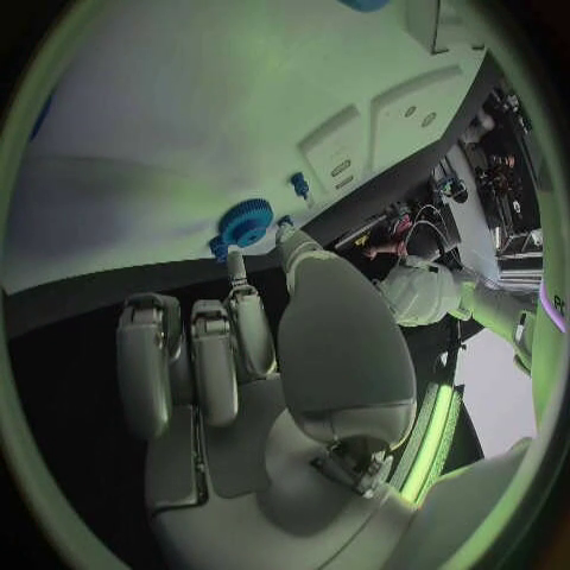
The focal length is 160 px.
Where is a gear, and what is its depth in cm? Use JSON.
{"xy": [246, 221], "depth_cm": 15.2}
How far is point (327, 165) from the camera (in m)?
0.13
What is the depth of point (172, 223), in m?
0.11
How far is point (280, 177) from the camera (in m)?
0.14
